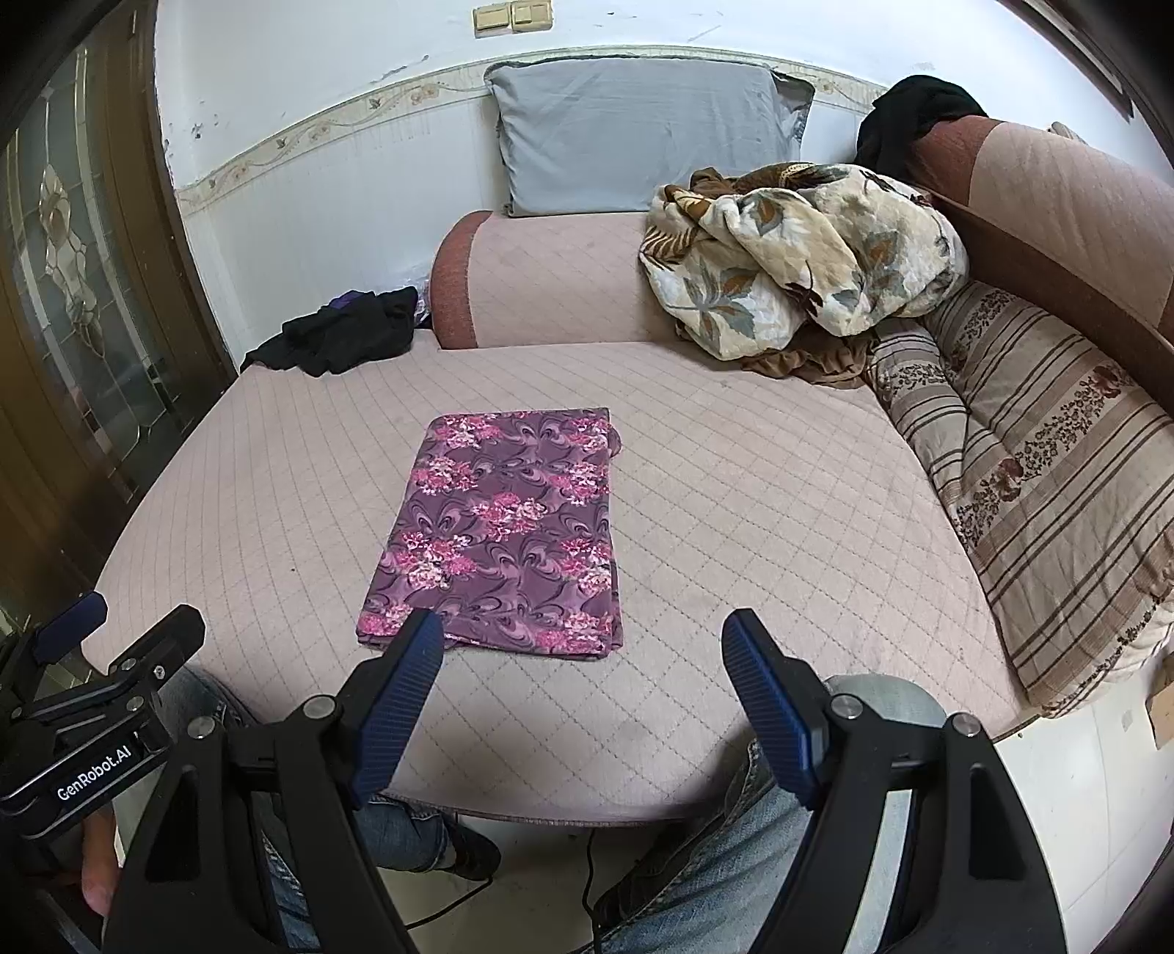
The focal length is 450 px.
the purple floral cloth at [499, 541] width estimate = 20.6 cm
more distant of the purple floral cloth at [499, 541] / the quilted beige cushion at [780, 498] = the quilted beige cushion
